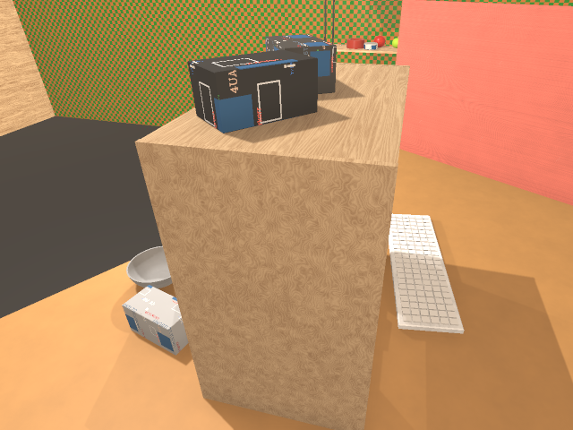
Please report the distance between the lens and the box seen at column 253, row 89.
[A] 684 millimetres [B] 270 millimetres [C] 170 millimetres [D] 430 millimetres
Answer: D
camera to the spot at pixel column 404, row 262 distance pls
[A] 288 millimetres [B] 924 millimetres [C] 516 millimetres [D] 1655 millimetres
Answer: B
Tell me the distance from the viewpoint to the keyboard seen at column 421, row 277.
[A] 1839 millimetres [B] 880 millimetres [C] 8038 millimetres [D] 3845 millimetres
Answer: B
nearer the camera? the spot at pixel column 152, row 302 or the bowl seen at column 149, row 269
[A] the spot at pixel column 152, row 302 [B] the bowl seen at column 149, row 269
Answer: A
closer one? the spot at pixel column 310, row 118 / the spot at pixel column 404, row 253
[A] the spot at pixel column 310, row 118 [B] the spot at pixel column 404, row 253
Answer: A
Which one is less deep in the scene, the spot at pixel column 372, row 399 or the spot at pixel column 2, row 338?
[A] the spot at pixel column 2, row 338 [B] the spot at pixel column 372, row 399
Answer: B
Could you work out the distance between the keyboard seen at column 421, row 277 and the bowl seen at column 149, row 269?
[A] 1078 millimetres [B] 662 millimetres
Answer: B
